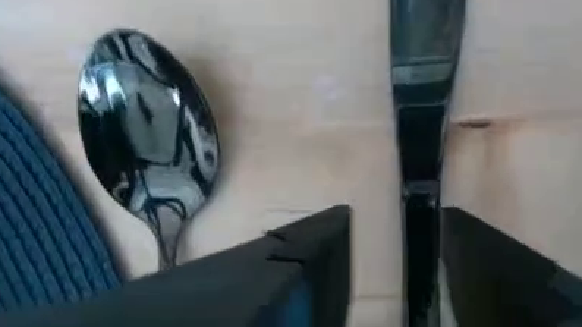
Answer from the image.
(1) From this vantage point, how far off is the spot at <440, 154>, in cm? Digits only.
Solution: 12.0
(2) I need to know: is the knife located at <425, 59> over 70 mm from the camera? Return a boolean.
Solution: True
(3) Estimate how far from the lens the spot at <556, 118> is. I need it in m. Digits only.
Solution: 0.120
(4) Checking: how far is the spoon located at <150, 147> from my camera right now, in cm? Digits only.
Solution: 13.2
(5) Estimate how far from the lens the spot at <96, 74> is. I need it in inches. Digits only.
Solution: 5.2
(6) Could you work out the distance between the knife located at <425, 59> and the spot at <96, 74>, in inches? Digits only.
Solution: 3.4
